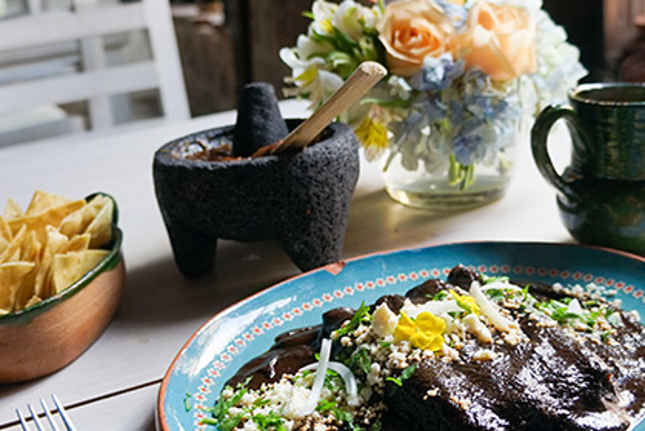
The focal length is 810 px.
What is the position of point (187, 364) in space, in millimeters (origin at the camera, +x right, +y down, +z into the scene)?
(-105, 116, 640)

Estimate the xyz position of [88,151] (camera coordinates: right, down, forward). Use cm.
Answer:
(-38, -10, 133)

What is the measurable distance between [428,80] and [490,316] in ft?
1.09

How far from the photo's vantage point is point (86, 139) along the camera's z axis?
1.68m

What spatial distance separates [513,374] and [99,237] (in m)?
0.43

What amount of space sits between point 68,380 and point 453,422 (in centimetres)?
35

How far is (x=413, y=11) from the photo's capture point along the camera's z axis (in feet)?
2.82

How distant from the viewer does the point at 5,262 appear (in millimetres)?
738

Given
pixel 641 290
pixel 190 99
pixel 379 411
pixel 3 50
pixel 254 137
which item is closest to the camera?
pixel 379 411

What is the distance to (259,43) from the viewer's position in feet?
8.47

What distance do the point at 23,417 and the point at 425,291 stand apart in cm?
33

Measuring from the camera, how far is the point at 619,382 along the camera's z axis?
0.57 meters

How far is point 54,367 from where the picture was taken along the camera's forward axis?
71 cm

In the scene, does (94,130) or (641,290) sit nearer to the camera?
(641,290)

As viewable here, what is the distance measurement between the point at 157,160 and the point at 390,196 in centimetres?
34

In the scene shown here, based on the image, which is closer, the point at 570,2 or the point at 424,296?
the point at 424,296

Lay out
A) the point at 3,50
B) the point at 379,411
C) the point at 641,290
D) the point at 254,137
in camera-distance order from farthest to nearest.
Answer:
1. the point at 3,50
2. the point at 254,137
3. the point at 641,290
4. the point at 379,411

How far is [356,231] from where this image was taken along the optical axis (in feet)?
3.08

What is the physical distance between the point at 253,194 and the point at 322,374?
0.23 m

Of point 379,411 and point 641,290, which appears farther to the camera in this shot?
point 641,290

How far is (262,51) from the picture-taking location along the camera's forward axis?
2.56 meters

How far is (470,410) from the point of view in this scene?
0.51m

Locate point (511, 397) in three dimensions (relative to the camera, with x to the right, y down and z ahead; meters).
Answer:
(0.12, 0.12, 0.52)
